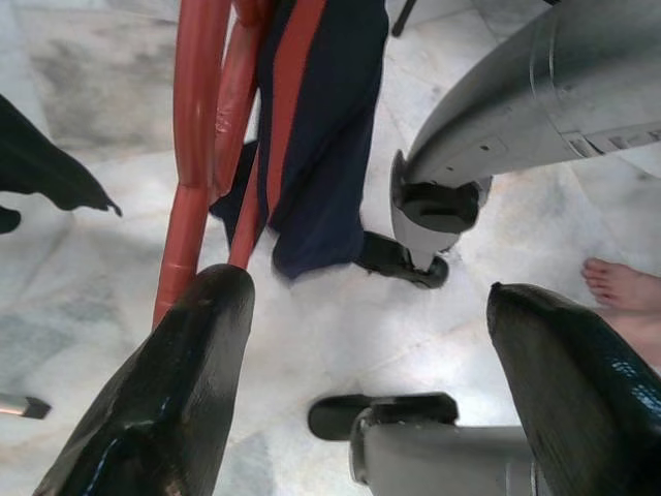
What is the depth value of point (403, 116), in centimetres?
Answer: 86.0
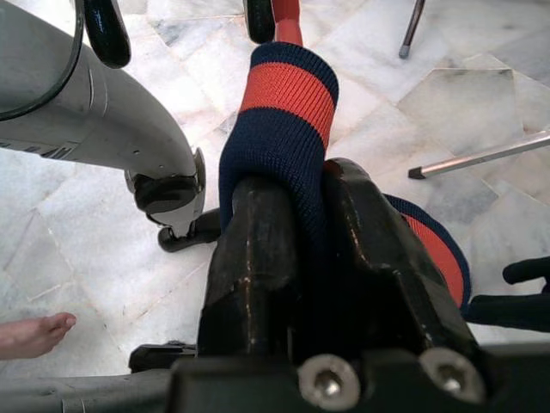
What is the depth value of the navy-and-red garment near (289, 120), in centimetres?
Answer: 7.5
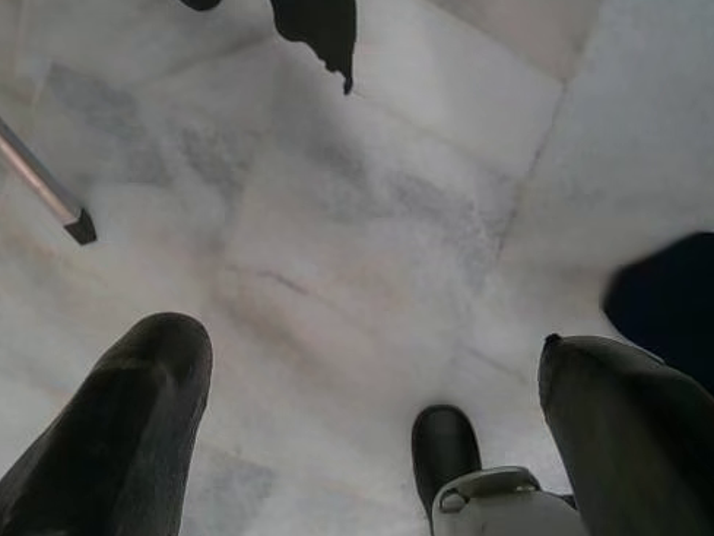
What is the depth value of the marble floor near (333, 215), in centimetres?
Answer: 65.5
